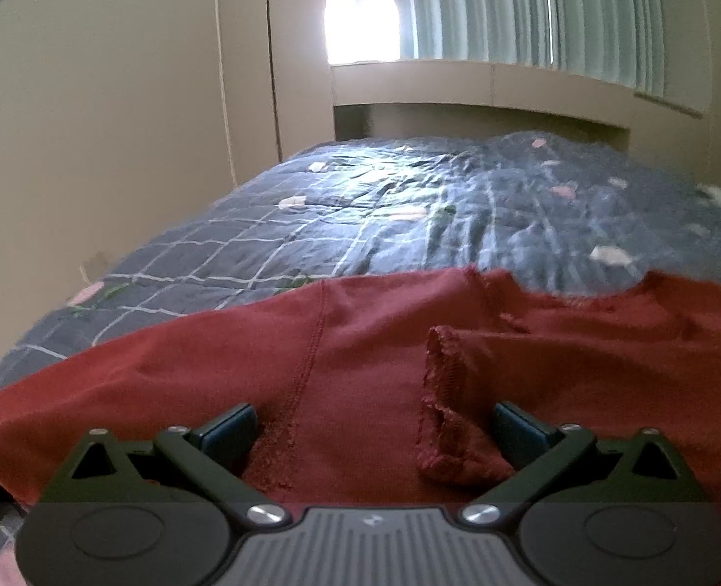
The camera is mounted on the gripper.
Operator: Distance from camera to point 184,339: does it exceed 0.34 m?
Robot: no
Operator: Distance from camera to the beige headboard shelf at 469,90: does it exceed 1 m?
Robot: yes
Operator: Distance from camera to the dark red garment at 360,352: does it exceed 0.11 m?
Robot: yes
Operator: Distance from camera to point 246,114: does it exceed 4 m?
Robot: no
Operator: Distance from camera to point 563,450: does it exceed 0.04 m?
Robot: yes
Operator: Distance from camera to point 439,46: does it exceed 3.1 m?
Robot: no
Operator: please estimate depth for point 121,241
Round it. Answer in a sentence.
Robot: The depth of point 121,241 is 1.1 m.
